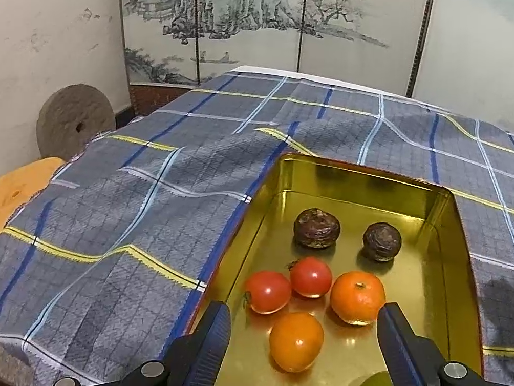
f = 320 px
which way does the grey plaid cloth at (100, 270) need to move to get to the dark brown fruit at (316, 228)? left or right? right
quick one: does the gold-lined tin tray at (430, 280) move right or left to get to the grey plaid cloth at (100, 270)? left
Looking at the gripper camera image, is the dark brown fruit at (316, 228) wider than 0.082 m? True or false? false
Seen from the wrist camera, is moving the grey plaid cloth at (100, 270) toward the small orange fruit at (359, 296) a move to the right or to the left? right
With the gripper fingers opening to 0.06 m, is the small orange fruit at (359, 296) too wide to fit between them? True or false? false
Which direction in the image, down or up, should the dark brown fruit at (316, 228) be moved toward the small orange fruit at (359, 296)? down
